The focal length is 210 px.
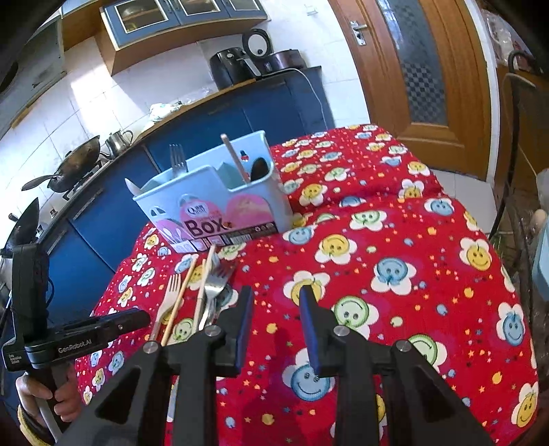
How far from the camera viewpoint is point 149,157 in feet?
2.032

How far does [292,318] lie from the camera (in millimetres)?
157

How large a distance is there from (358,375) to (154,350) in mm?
74

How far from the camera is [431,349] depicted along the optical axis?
95mm

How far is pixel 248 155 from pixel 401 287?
21.8cm

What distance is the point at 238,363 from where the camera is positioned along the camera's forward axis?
0.224ft

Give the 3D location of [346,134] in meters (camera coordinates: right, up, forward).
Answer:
(0.156, 0.228, 0.402)

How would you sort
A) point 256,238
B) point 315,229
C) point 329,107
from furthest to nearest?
point 329,107 > point 256,238 > point 315,229

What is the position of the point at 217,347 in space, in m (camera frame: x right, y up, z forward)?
(-0.023, -0.043, 0.073)

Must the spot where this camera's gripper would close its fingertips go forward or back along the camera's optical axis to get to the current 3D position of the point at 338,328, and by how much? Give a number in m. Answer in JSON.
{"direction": "back", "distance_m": 0.050}

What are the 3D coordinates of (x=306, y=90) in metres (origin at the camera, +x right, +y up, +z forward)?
(0.197, 0.932, 1.075)

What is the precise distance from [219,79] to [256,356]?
1.373 meters

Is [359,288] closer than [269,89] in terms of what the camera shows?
Yes

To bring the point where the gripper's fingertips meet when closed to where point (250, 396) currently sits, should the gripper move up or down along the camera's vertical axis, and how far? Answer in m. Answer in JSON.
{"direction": "down", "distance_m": 0.076}

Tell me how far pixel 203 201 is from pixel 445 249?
0.821ft

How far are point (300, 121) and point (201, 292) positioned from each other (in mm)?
1206

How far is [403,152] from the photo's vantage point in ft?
0.915

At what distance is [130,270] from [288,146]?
1.394 feet

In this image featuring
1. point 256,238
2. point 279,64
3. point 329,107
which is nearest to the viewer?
point 256,238

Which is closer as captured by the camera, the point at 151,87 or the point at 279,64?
the point at 151,87

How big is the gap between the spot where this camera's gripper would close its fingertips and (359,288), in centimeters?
7.0

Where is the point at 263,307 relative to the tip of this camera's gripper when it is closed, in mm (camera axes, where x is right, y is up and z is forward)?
(-11, -24, 46)

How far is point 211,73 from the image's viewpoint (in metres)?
1.073

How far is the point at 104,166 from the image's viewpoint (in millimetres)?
512

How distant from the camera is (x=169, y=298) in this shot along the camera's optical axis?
0.227m

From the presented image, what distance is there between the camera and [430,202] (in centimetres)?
18.3
